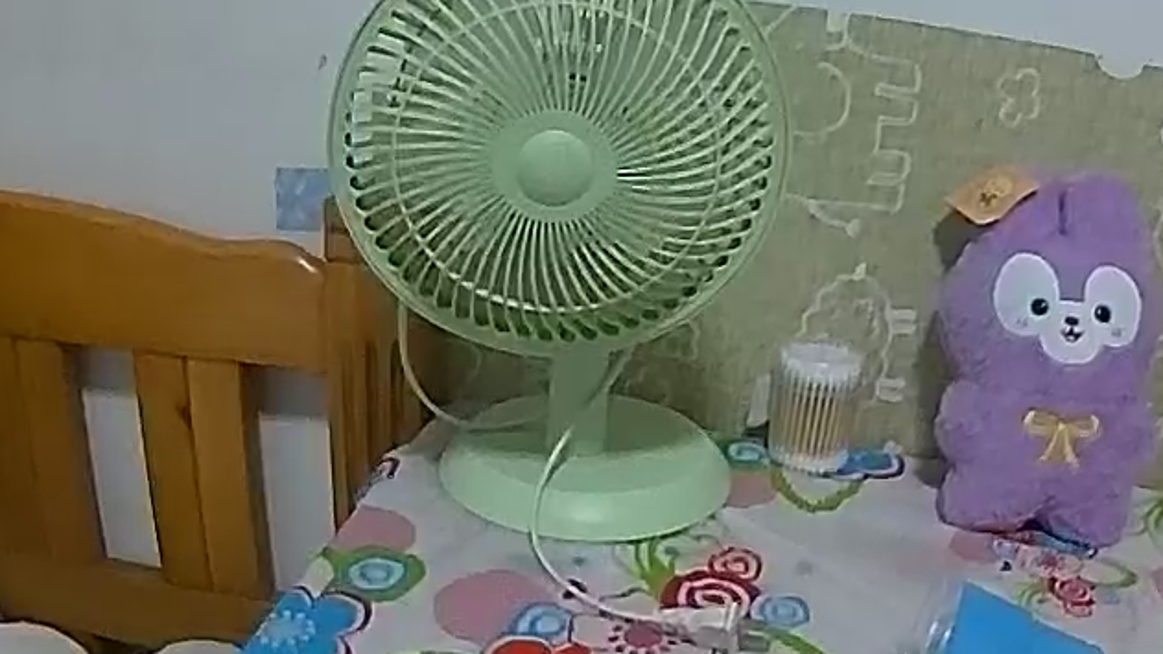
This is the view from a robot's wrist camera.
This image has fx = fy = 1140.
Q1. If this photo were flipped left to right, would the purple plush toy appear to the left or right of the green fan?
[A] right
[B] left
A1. [B]

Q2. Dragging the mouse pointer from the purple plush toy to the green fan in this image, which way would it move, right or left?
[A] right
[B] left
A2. [B]

